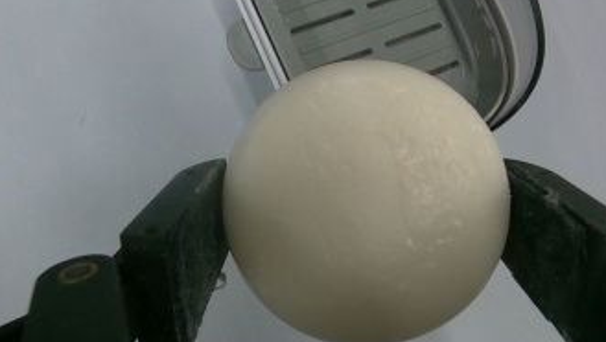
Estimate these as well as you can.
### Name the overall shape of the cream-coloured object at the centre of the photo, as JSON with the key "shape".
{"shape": "round"}

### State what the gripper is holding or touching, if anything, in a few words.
a cream-white round ball

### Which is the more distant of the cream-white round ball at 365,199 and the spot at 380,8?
the spot at 380,8

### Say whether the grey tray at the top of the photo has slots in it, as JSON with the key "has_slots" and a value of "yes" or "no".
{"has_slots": "yes"}

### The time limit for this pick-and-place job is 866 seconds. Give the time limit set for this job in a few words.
866 seconds

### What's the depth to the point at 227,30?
18.7 cm

